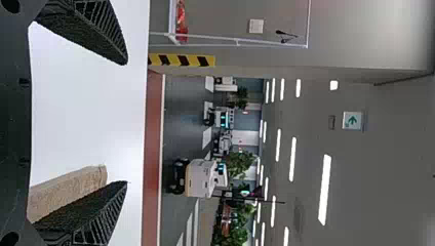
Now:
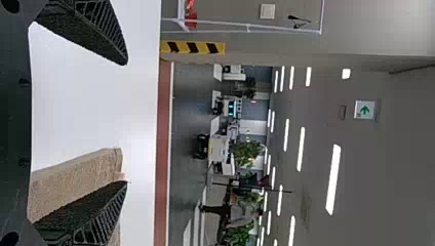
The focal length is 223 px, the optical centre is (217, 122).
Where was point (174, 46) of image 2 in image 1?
[166, 59]
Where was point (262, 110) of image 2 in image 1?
[254, 120]
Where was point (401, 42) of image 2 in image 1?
[383, 56]
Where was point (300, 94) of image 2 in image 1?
[290, 105]
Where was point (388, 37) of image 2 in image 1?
[371, 51]
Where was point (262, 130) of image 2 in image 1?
[254, 141]
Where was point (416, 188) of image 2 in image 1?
[403, 196]
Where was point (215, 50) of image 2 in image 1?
[206, 63]
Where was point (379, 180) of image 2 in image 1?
[368, 190]
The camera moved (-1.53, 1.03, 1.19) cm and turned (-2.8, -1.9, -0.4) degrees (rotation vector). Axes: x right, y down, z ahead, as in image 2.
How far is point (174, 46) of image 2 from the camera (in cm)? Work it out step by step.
Same point in image 1: (166, 59)
Lens distortion: small
Without the rotation = (166, 59) rotated by (2.8, 1.9, 0.4) degrees = (173, 47)
Disparity in x = 173 - 174 = -1 px, too small to triangulate
Estimated depth ~ 211.2 cm
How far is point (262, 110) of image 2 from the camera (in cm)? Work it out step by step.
Same point in image 1: (254, 120)
Lens distortion: small
Without the rotation = (254, 120) rotated by (2.8, 1.9, 0.4) degrees = (262, 109)
Disparity in y = 109 - 110 = -1 px, too small to triangulate
Estimated depth ~ 953.8 cm
